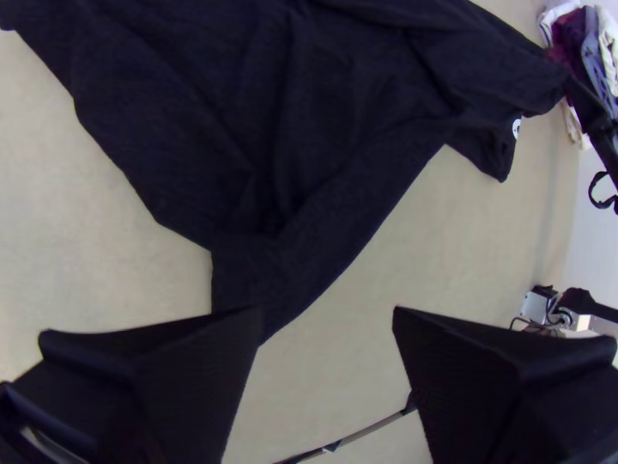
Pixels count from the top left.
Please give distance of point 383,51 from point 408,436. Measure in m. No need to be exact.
approx. 0.54 m

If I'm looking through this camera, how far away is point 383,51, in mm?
approx. 213 mm

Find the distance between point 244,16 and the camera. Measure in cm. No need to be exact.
approx. 16 cm

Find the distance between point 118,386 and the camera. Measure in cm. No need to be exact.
approx. 4 cm

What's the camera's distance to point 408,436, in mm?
approx. 391 mm

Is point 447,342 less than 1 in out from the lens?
nope

